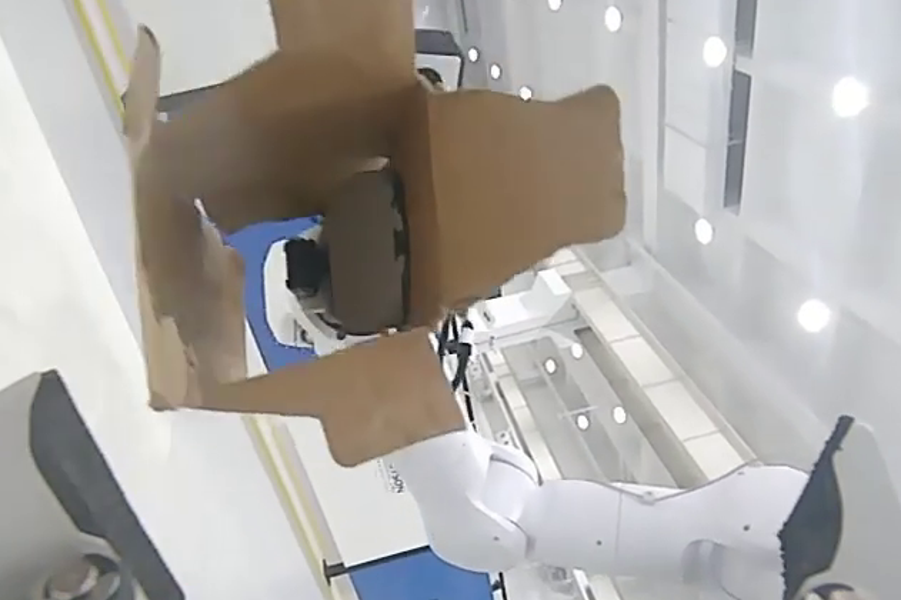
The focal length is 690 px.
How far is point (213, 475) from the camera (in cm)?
273.2
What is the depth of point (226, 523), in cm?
271.3
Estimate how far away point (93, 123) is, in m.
2.36
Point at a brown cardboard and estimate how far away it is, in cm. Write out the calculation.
Pixel: (504, 180)
Edge pixels: (138, 235), (623, 194)
Span in the image = sqrt((623 - 138)**2 + (235 - 194)**2) = 487 px
Actual span ~ 12.9 cm
Distance = focal length * actual span / span in the image = 690 * 12.9 / 487 = 18.3 cm
